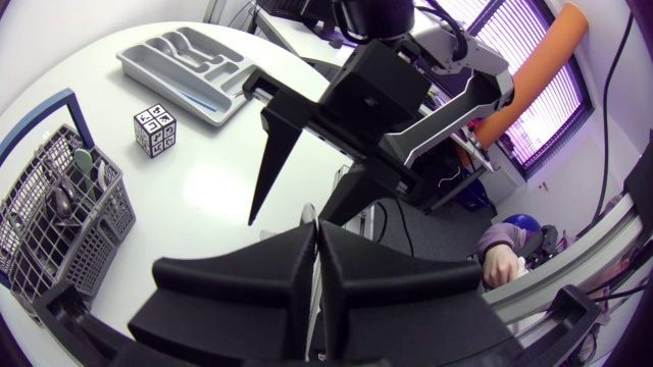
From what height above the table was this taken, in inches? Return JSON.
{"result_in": 13.7}
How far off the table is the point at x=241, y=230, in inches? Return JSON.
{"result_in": 0.0}
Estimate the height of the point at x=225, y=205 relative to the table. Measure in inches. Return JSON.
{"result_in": 0.0}
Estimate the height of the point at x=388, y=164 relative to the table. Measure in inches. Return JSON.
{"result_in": 10.3}
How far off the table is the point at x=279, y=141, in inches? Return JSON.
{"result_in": 9.7}
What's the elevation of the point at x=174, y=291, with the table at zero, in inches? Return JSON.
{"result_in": 11.5}
